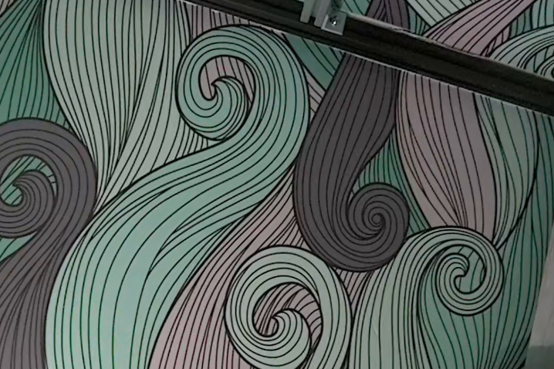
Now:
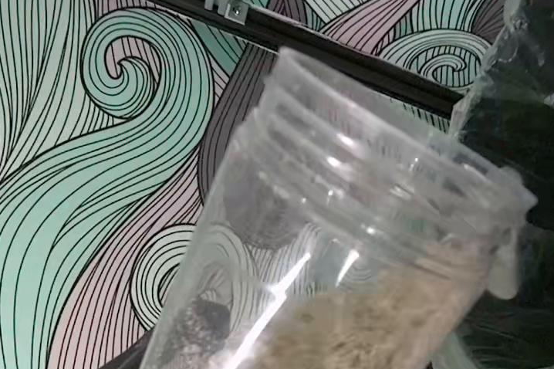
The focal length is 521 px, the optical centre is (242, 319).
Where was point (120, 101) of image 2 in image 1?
[214, 122]
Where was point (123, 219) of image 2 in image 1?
[218, 242]
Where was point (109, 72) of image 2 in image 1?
[204, 94]
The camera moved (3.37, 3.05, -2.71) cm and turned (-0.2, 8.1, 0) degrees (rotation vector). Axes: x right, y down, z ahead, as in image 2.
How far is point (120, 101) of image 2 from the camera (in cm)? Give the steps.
Same point in image 1: (214, 122)
Lens distortion: small, but non-square pixels can throw off triangulation
Depth by eye ≈ 72.3 cm
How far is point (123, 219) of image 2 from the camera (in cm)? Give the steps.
Same point in image 1: (218, 242)
Lens distortion: small, but non-square pixels can throw off triangulation
Depth by eye ≈ 72.3 cm
